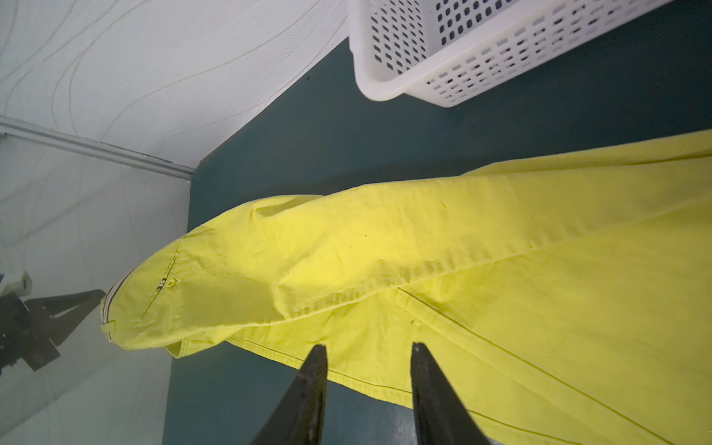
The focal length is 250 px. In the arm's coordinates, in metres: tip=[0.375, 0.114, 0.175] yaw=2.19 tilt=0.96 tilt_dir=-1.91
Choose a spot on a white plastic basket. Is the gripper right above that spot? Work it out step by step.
White plastic basket: at (458, 43)
Where the gripper would land: (479, 324)
Error right in the image ~ 0.032 m, after correcting for the viewing angle (in raw pixels, the point is left of the landing spot)
Error up in the image ~ 0.167 m
Image right, in the arm's axes = (cos(yaw), sin(yaw)) = (cos(2.19), sin(2.19)) = (-0.580, 0.814)
Image up, in the arm's axes = (-sin(yaw), cos(yaw)) = (-0.814, -0.580)
Move = error right * image right + error up * image up = 0.032 * (-0.580, 0.814) + 0.167 * (-0.814, -0.580) = (-0.154, -0.071) m
Target = tip + move = (0.375, 0.114) + (-0.154, -0.071) = (0.221, 0.043) m
Length of the move = sqrt((-0.154)**2 + (-0.071)**2) = 0.170 m
Lined up (within 0.02 m)? 0.170 >= 0.02, so no
